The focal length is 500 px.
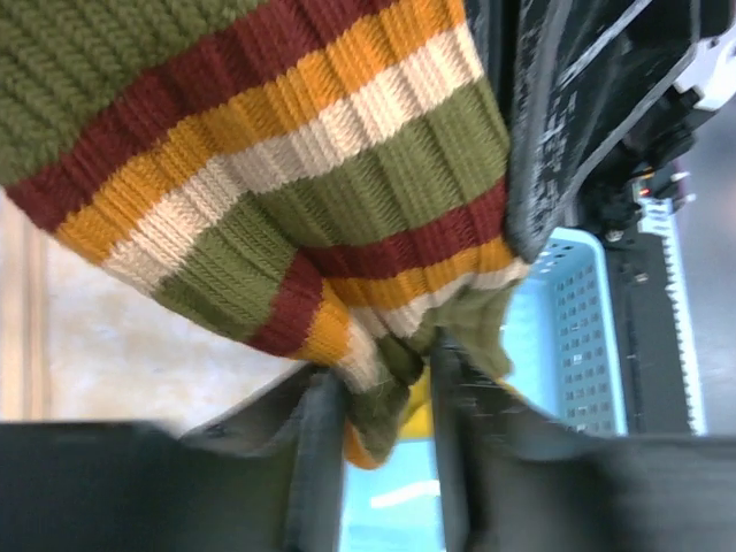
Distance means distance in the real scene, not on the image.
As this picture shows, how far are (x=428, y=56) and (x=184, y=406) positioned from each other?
39.5 centimetres

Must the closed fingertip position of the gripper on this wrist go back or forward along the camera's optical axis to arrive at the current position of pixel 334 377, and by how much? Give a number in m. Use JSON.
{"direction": "back", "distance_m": 0.042}

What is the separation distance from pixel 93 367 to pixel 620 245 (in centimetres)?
51.4

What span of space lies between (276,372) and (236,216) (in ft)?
1.190

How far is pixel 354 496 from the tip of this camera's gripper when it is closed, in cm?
29.8

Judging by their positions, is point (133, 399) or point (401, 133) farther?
point (133, 399)

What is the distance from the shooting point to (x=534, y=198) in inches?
3.83

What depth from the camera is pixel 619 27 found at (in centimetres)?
11.0

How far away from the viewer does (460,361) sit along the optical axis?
11.1cm

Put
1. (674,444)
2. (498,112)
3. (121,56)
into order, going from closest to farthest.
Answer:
(674,444)
(121,56)
(498,112)

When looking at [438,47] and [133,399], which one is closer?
[438,47]

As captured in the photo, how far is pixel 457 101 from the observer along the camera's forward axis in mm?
87

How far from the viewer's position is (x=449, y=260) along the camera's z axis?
0.100 metres

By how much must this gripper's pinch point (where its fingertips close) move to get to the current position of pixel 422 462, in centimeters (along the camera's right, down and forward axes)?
(4.0, 13.8, 26.8)

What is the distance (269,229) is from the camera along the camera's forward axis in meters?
0.092

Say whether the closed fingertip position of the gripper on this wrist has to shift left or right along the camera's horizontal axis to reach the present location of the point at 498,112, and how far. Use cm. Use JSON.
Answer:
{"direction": "right", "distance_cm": 1.9}

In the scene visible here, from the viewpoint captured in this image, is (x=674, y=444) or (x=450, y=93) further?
(x=450, y=93)

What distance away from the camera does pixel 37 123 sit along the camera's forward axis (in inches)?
2.76

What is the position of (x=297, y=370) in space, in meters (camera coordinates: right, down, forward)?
(-0.015, 0.020, 0.107)

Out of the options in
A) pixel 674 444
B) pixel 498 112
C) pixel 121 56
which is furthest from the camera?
pixel 498 112

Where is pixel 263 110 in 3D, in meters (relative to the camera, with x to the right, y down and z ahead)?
(-0.016, -0.025, 0.077)

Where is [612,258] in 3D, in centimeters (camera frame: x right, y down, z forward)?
(25.7, -1.9, 51.0)

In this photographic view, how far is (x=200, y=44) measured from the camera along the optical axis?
0.072 meters

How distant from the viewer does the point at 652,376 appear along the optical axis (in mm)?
469

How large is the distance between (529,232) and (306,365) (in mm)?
55

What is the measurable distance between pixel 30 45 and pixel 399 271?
0.219 ft
